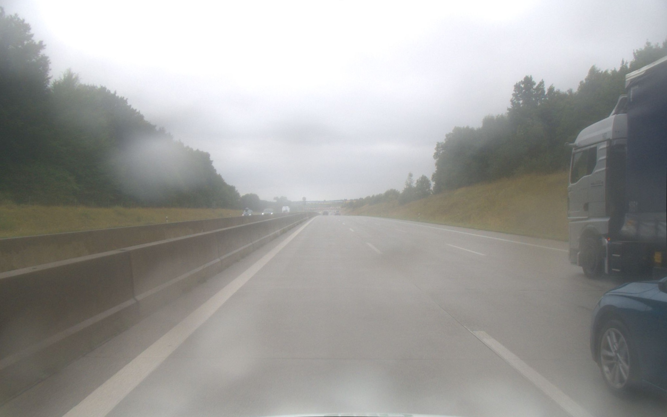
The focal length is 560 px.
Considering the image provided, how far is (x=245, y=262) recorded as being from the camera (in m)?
14.8

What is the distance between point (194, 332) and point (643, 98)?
32.8 feet

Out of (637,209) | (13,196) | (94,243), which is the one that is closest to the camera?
(637,209)

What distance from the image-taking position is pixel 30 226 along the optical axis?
1925 inches

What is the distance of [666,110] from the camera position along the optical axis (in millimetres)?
9958

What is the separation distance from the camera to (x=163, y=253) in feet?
28.8

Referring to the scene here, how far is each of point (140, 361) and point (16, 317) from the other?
128 cm

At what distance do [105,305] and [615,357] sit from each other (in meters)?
5.65

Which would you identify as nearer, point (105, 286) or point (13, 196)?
point (105, 286)

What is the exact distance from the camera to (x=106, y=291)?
269 inches

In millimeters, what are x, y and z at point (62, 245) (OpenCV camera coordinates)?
(-5838, 810, 11845)

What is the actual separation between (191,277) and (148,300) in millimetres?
2251

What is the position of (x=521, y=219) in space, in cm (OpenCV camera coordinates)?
(1481, 111, 4543)

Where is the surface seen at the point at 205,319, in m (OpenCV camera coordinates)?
(-1.82, 1.48, 7.65)

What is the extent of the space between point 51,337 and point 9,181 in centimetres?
7681

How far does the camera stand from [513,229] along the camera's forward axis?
37307 mm

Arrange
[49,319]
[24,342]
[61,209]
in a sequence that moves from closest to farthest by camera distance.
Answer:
1. [24,342]
2. [49,319]
3. [61,209]

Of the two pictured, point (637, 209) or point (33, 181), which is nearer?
point (637, 209)

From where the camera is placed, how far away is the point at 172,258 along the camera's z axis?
9.74 meters

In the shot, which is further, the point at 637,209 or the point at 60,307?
the point at 637,209

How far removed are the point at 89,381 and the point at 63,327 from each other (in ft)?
2.56

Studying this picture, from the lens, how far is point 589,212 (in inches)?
508

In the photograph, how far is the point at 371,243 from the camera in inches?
963
